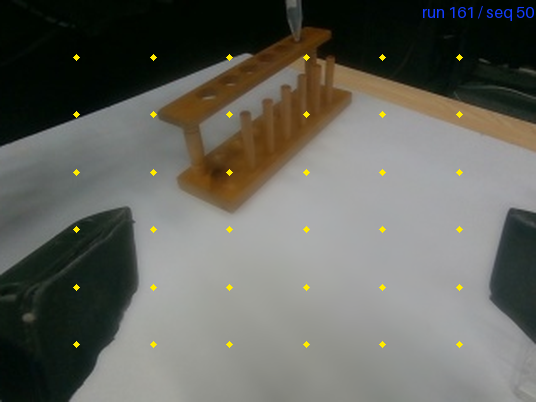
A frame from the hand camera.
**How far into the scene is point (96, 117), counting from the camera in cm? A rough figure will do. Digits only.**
48

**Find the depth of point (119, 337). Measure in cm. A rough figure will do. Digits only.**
24

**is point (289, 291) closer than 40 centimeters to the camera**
yes

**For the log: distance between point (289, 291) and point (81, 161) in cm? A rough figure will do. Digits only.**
29

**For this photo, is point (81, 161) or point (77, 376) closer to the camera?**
point (77, 376)

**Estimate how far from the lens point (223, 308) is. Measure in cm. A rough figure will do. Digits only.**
25

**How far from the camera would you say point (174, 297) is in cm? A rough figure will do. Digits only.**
26

